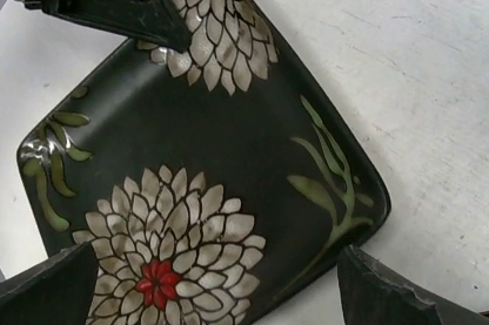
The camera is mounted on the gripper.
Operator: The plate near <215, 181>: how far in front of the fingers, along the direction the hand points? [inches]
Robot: 4.0 in.
